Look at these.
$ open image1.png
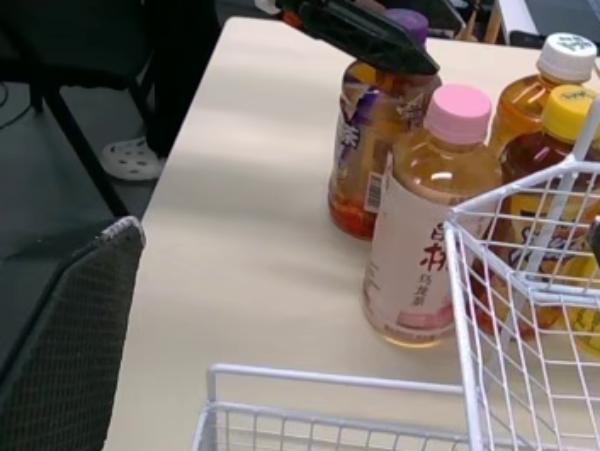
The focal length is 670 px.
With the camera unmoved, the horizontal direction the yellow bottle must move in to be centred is left.
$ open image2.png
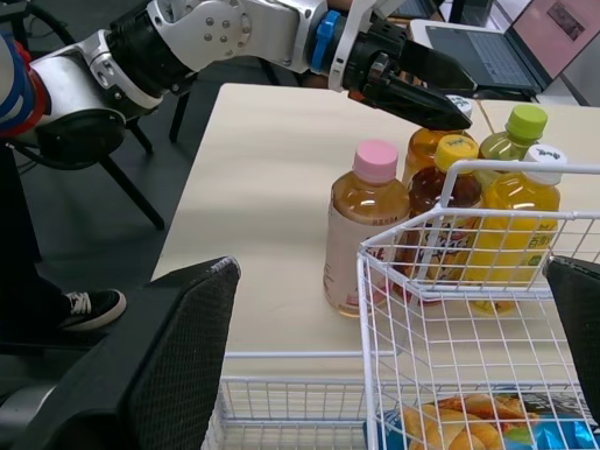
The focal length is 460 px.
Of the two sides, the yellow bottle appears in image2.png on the right.
